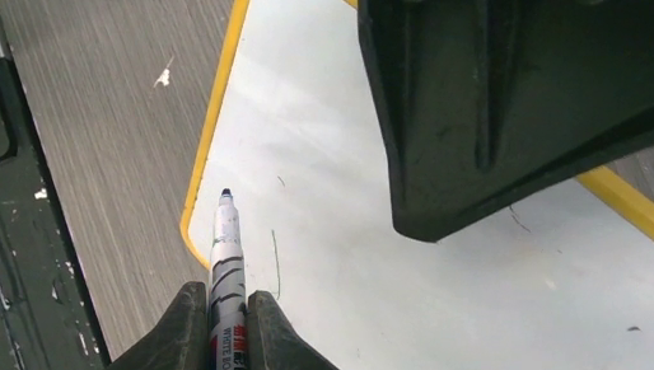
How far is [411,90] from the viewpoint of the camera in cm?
13.2

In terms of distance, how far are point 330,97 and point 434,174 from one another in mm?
63

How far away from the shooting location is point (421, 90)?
0.430 feet

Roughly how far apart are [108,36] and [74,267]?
160 millimetres

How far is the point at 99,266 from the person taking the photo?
0.352 meters

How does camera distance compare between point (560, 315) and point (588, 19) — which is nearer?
point (588, 19)

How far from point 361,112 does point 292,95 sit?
0.094ft

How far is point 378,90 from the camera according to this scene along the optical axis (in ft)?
0.416

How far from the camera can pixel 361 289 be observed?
9.38 inches

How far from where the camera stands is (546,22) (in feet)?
0.364

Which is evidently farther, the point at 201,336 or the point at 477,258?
the point at 477,258

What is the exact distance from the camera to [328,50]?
182 mm

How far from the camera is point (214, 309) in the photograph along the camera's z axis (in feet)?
0.432

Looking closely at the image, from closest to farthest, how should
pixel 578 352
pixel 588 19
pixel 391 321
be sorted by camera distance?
pixel 588 19, pixel 578 352, pixel 391 321

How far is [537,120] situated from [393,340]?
14.5 centimetres

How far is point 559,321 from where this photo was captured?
18.1 cm

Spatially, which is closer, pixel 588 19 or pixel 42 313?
pixel 588 19

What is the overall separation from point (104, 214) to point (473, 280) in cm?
25.5

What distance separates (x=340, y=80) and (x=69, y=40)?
26.6 cm

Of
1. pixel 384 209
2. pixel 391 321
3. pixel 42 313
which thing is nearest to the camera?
pixel 384 209

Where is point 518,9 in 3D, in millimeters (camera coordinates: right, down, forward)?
(35, -32, 112)

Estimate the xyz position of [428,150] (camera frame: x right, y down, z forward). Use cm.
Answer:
(2.4, -0.8, 13.9)

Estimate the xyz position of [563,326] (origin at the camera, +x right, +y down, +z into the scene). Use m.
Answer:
(0.073, 0.044, 0.181)
